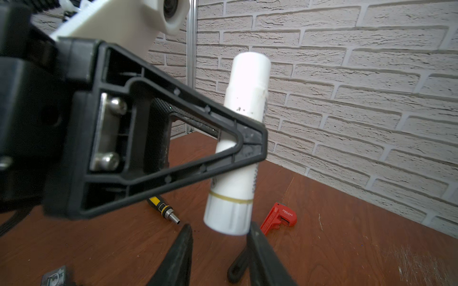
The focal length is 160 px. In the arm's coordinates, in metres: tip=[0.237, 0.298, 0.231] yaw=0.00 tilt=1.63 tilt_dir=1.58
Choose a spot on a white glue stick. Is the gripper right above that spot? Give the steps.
White glue stick: at (229, 201)
Where the gripper would land: (217, 231)
Offset right in the image ≈ 0.004 m
Offset up in the image ≈ -0.006 m (measured in the arm's xy plane; from this camera angle, the point appears above the landing spot)
Image right, in the arm's axes = (cos(yaw), sin(yaw)) = (cos(0.00), sin(0.00)) = (1.000, 0.000)
Image up, in the arm's axes = (-sin(yaw), cos(yaw)) = (0.000, 1.000)
Move = offset right × image right + offset up × image up = 0.004 × (1.000, 0.000) + (-0.006) × (0.000, 1.000) = (0.004, -0.006) m
Goal = tip + move = (0.237, 0.298) + (0.004, -0.006) = (0.241, 0.292) m
Length of the move = √(0.004² + (-0.006)²) = 0.007 m
Lined up (within 0.02 m)? 0.007 < 0.02, so yes
